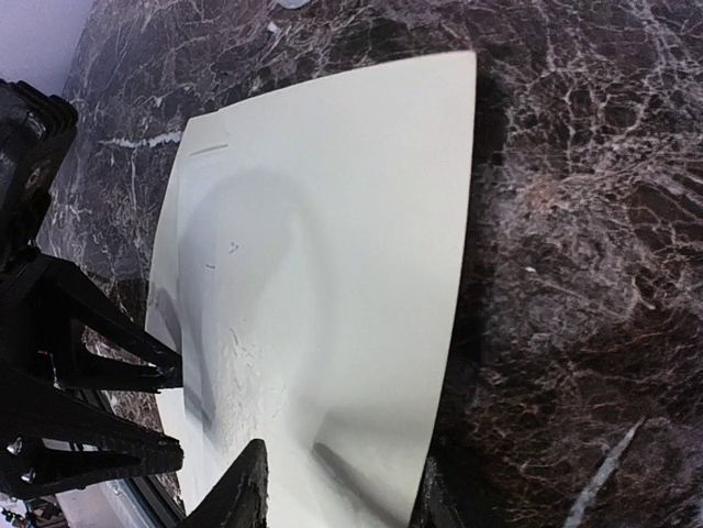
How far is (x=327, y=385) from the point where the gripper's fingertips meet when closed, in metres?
0.023

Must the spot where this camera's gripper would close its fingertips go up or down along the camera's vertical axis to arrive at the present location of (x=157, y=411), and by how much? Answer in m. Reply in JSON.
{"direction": "down", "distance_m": 0.031}

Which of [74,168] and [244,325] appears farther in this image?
[74,168]

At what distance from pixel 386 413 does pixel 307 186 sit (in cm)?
7.1

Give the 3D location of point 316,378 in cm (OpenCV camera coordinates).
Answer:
(-0.7, 3.5, 11.2)

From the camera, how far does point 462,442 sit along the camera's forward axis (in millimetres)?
89

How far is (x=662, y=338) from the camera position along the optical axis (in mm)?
62

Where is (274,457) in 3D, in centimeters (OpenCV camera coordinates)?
(-2.5, 7.1, 12.5)

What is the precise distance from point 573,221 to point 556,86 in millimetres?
34

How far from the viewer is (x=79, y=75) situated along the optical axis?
1.065 feet

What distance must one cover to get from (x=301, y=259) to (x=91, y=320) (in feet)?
0.326

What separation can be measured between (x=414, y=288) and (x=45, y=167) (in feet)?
0.372

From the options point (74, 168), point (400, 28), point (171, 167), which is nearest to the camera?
point (400, 28)

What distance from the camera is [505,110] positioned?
0.273ft

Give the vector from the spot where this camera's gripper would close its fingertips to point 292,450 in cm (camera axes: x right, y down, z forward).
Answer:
(-1.7, 1.2, 2.5)

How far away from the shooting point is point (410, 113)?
0.096 meters

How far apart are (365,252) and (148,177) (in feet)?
0.487

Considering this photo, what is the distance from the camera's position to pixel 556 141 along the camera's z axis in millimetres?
76

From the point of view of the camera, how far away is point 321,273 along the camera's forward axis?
111 mm

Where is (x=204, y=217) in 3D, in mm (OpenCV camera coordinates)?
(-57, -20, 148)

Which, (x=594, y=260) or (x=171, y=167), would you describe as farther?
(x=171, y=167)

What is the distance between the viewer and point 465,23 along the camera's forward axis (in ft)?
0.287

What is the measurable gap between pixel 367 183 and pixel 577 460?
92 millimetres

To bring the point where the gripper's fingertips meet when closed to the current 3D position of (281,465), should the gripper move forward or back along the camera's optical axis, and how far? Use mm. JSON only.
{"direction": "forward", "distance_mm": 30}

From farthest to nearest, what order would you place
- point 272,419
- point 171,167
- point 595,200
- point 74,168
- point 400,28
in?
point 74,168, point 171,167, point 272,419, point 400,28, point 595,200

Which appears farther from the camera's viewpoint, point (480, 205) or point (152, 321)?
point (152, 321)

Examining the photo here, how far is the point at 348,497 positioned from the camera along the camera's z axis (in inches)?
4.09
